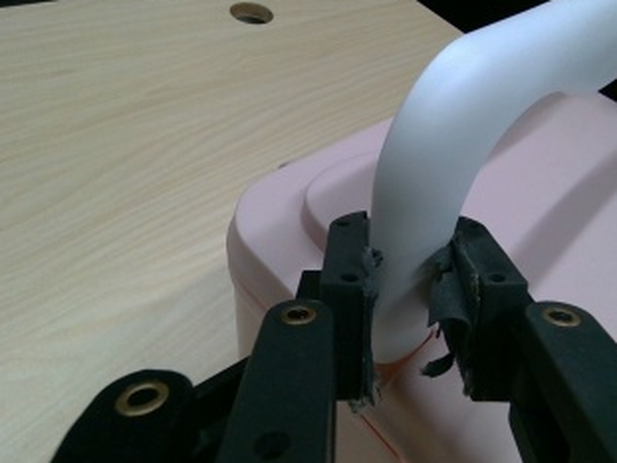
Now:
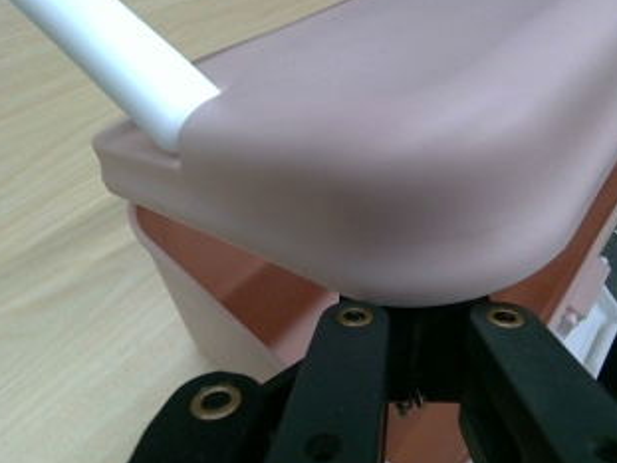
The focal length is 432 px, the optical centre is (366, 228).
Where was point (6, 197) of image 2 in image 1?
[65, 211]
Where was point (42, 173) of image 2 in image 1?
[102, 190]
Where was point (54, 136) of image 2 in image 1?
[116, 153]
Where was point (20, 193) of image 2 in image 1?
[79, 209]
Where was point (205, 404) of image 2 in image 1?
on the gripper
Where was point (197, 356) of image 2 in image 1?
hidden
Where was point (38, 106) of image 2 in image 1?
[104, 122]
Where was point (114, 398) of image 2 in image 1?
hidden
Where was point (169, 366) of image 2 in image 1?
hidden
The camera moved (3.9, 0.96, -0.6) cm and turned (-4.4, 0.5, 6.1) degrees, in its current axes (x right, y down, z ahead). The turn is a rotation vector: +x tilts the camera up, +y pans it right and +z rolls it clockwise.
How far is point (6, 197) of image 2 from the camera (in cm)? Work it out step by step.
In image 1: (65, 211)
Lens distortion: small
Without the rotation = (65, 211) rotated by (4.4, -0.5, -6.1) degrees = (57, 210)
Disparity in x = 57 - 6 = 51 px
Pixels from centre = 57 - 366 = -309 px
Depth = (focal length * move right - pixels from centre * move ahead) / disparity = (432 * 3.9 - (-309) * (-0.6)) / 51 = (1684.8 - 185.4) / 51 = 1499.4 / 51 = 29.4 cm
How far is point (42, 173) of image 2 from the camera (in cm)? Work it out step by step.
In image 1: (102, 190)
Lens distortion: small
Without the rotation = (102, 190) rotated by (4.4, -0.5, -6.1) degrees = (90, 185)
Disparity in x = 90 - 42 = 48 px
Pixels from centre = 90 - 366 = -276 px
Depth = (focal length * move right - pixels from centre * move ahead) / disparity = (432 * 3.9 - (-276) * (-0.6)) / 48 = (1684.8 - 165.6) / 48 = 1519.2 / 48 = 31.7 cm
